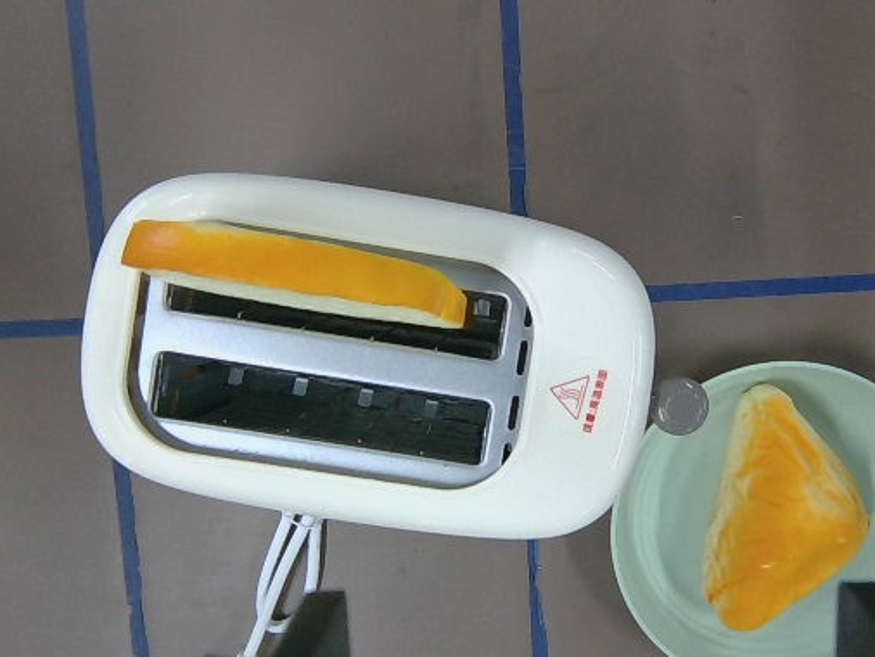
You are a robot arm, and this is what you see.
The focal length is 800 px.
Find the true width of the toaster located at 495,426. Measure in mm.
129 mm or so.

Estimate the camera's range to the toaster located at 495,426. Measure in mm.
It's roughly 314 mm from the lens.

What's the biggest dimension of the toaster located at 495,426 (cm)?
Around 21.9 cm, longest side.

